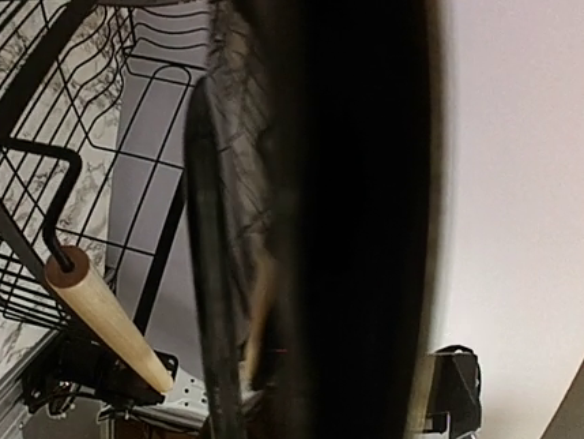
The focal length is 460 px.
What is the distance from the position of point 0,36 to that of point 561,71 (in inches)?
30.53

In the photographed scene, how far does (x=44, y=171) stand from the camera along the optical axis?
1.470 feet

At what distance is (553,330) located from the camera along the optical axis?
30.31 inches

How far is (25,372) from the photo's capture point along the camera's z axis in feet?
1.530

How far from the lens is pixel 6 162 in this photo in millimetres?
370

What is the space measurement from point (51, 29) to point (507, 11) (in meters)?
0.682

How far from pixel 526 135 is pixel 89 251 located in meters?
0.705

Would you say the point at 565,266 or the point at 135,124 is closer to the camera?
the point at 135,124

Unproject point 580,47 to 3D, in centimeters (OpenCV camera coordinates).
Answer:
(49.0, -27.8, 63.2)

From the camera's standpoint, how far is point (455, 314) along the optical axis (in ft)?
2.500

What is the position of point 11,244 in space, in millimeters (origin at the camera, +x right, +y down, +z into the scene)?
(-126, 13, 181)

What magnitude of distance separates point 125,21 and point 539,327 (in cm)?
87.0

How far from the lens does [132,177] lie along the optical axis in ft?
2.223

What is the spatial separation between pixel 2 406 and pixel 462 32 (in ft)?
2.635

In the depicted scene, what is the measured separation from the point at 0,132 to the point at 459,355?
307 mm

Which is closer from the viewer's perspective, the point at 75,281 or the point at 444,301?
the point at 75,281

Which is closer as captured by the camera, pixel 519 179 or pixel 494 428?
pixel 519 179

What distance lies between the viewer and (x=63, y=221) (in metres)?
0.524

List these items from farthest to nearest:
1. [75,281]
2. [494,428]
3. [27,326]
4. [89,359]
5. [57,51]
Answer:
[494,428] > [89,359] > [27,326] > [57,51] > [75,281]

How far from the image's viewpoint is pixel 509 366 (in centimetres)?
79.1

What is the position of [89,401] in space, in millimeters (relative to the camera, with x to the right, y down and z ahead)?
(-350, 324, 711)

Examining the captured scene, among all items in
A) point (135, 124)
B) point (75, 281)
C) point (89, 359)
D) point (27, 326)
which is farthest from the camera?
point (135, 124)

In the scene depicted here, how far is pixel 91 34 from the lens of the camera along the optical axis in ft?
1.570
